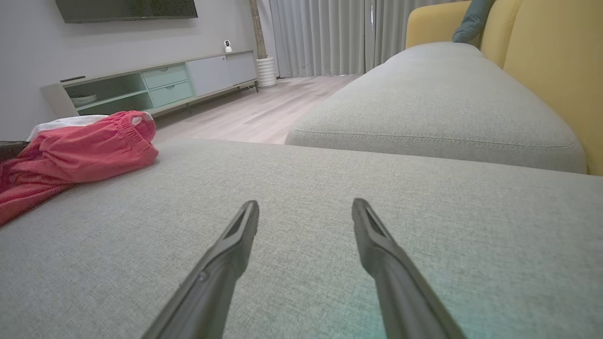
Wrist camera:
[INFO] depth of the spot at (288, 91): 9 feet.
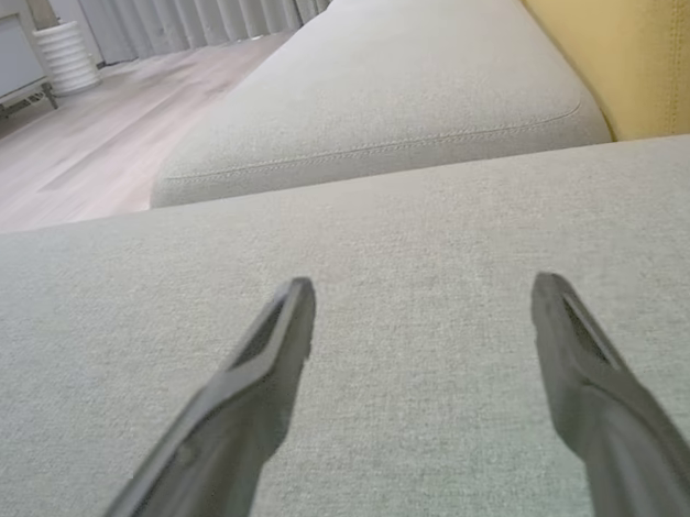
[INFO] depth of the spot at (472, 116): 2 feet.
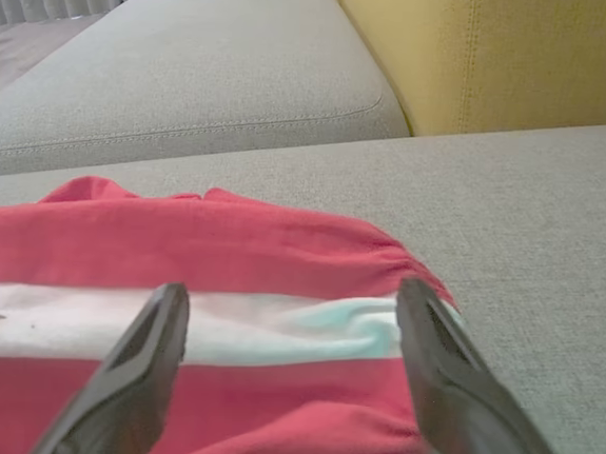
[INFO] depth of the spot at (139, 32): 3 feet.
